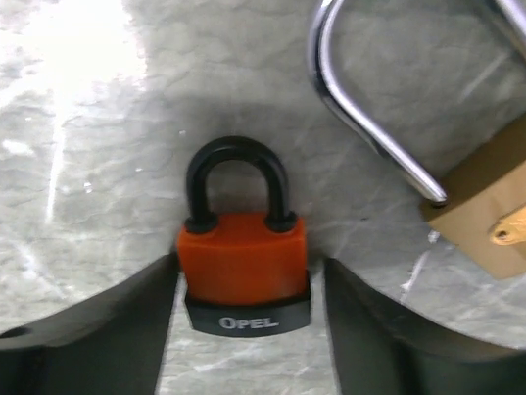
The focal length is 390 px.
Grasp planning: width of the orange padlock at (242, 260)?
[A] 11.3 cm
[B] 2.5 cm
[C] 4.1 cm
[D] 6.8 cm
[C]
What is the depth value of the brass padlock at (507, 204)?
[A] 11.2 cm
[B] 7.2 cm
[C] 4.7 cm
[D] 17.2 cm
[A]
